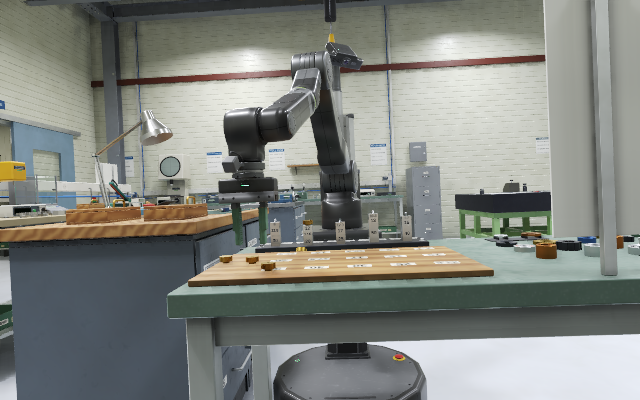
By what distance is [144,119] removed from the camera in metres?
1.622

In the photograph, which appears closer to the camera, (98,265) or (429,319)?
(429,319)

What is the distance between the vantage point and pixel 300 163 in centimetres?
738.0

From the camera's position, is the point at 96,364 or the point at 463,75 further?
the point at 463,75

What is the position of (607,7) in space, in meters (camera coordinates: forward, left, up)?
(0.590, -0.433, 0.290)

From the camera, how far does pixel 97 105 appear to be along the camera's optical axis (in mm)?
7524

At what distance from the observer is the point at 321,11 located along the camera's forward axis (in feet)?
24.038

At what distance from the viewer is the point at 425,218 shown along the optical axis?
6.681 metres

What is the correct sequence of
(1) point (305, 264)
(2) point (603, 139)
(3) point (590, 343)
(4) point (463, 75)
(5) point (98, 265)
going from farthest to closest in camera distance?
(4) point (463, 75), (3) point (590, 343), (5) point (98, 265), (1) point (305, 264), (2) point (603, 139)

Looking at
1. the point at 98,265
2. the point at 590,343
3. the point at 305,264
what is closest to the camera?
the point at 305,264

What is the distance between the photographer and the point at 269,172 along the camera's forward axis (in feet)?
24.297

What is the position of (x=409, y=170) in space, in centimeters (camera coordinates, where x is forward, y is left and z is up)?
(690.1, -157.7, 52.0)

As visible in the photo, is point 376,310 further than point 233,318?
No

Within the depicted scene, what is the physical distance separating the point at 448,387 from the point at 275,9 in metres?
7.095

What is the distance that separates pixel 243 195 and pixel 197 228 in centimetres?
51.1

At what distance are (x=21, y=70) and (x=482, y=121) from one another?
7577 millimetres

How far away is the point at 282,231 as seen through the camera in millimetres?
4091

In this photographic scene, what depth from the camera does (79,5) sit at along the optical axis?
21.864 feet

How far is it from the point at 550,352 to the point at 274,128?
214.0 cm

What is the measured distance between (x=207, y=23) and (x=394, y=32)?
3525mm

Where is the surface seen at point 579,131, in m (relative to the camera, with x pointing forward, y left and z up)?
(0.606, -0.401, 0.106)

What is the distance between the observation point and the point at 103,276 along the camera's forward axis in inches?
48.78

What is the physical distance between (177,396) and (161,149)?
6944 mm
